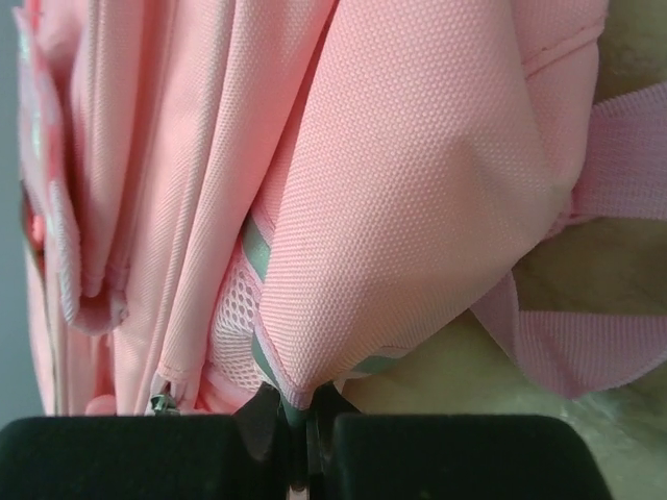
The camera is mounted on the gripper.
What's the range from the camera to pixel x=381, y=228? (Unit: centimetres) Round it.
approximately 9 centimetres
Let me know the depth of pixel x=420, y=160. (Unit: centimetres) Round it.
approximately 9 centimetres
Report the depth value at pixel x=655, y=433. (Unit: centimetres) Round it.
approximately 12 centimetres
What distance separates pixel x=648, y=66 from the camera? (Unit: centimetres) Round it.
approximately 12 centimetres
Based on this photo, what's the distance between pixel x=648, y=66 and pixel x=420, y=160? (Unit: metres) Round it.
approximately 0.07 metres
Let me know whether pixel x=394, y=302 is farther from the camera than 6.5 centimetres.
yes
